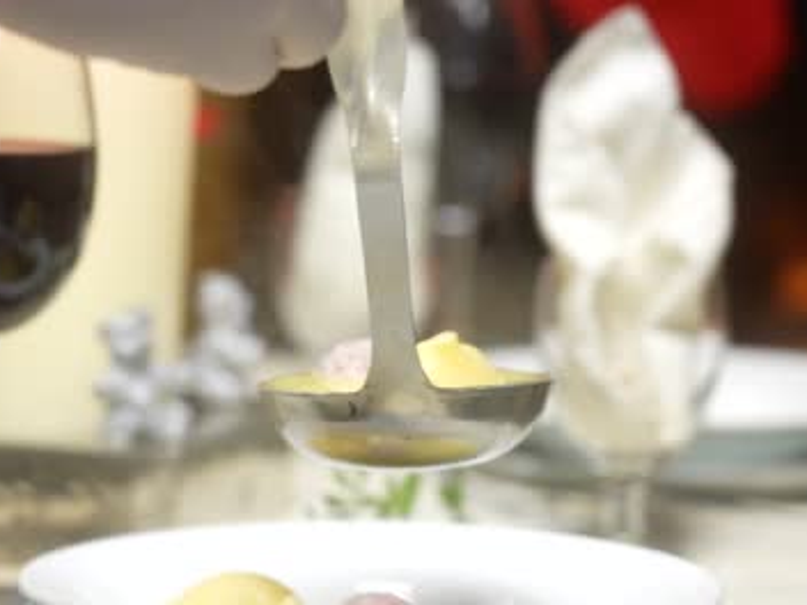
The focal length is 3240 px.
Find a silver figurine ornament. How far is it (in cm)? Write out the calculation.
Pixel: (223, 347)
Edge pixels: (218, 413), (225, 273)
Size in the image = √((225 − 218)² + (413 − 273)²) = 140 px
Physical size ≈ 6.2 cm
Distance = focal length × physical size / size in the image = 3240 × 6.2 / 140 = 143.5 cm
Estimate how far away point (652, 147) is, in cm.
131.8
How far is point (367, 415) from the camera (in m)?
0.99
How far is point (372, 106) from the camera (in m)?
0.98
